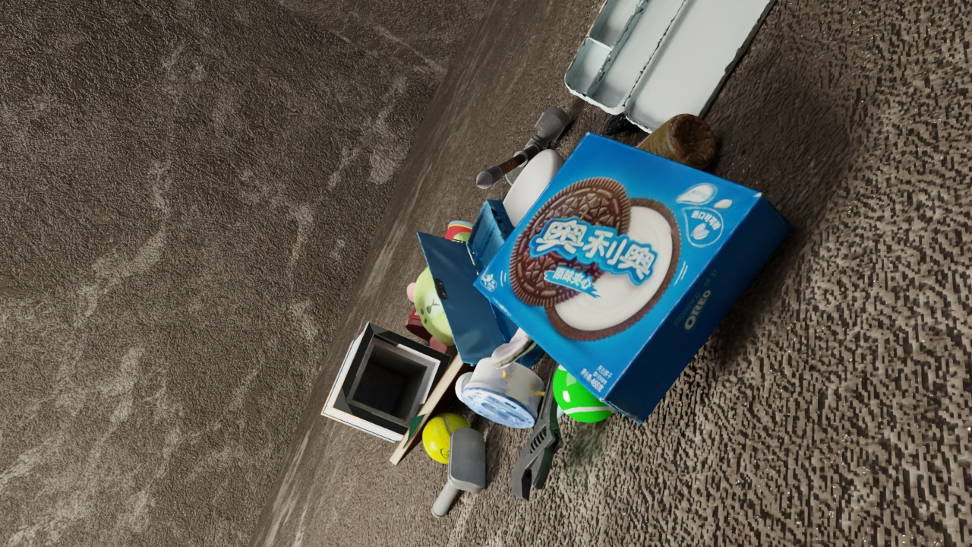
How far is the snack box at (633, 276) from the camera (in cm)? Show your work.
Edge pixels: (741, 185), (586, 389)
Actual span parallel to the image plane ~ 22.7 cm
Span in the image = sqrt((741 - 586)**2 + (389 - 185)**2) = 256 px
Focal length ~ 700 px
Depth = focal length * actual span / span in the image = 700 * 22.7 / 256 = 62.1 cm
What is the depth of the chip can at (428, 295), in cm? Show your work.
Edge pixels: (457, 220), (436, 348)
Actual span parallel to the image plane ~ 23.6 cm
Span in the image = sqrt((457 - 436)**2 + (348 - 220)**2) = 130 px
Depth = focal length * actual span / span in the image = 700 * 23.6 / 130 = 127.1 cm
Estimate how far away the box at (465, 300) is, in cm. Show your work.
Edge pixels: (422, 232), (473, 366)
Actual span parallel to the image plane ~ 18.2 cm
Span in the image = sqrt((473 - 422)**2 + (366 - 232)**2) = 143 px
Depth = focal length * actual span / span in the image = 700 * 18.2 / 143 = 89.1 cm
